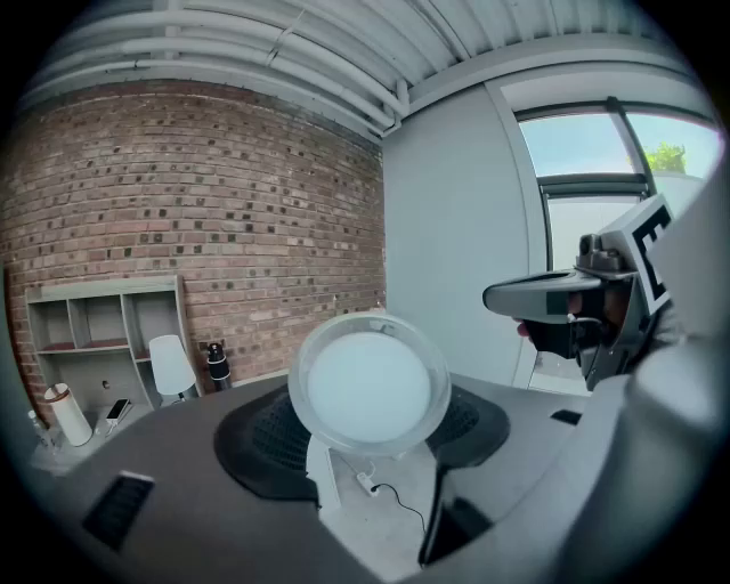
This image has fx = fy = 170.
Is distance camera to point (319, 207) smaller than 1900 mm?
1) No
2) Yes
2)
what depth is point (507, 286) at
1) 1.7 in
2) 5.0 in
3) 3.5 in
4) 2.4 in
2)
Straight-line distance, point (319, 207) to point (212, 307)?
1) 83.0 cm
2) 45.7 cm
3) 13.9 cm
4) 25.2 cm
1)
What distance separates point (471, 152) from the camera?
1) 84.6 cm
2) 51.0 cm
1)
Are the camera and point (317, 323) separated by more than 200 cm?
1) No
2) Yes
1)
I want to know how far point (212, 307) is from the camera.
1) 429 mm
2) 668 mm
2)
